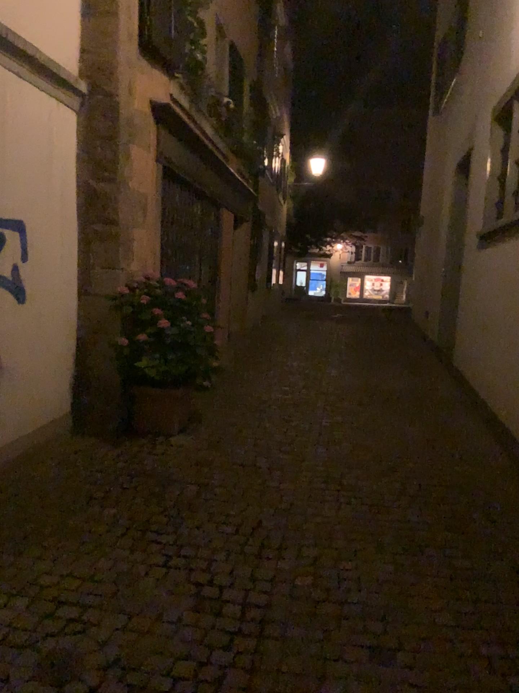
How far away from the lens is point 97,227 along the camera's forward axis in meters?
4.47

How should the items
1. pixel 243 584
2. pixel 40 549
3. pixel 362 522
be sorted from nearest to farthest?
1. pixel 243 584
2. pixel 40 549
3. pixel 362 522

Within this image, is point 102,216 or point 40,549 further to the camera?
point 102,216

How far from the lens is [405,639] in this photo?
234cm

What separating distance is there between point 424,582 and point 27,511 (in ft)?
7.11

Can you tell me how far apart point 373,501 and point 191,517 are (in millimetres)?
1153

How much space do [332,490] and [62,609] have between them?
1.91m

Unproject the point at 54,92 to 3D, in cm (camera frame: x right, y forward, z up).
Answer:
(-141, 396, 170)

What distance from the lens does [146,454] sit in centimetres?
427

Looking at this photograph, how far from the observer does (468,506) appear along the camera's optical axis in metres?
3.55

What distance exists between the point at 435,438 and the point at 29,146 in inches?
149

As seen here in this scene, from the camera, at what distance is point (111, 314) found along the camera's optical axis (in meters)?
4.57

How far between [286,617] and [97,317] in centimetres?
283

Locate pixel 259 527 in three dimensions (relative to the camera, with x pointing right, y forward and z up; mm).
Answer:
(6, 3270, -1076)

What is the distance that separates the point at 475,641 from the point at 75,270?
3573mm

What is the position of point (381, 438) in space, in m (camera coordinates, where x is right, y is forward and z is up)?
(1.03, 4.80, -0.83)

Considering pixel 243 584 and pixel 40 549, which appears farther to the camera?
pixel 40 549

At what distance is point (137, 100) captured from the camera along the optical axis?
4.71m

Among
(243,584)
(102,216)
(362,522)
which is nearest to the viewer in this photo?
(243,584)

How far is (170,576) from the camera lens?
2734mm

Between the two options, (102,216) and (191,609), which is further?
(102,216)

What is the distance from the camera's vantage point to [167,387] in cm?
477

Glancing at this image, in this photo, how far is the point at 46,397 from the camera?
13.9 feet
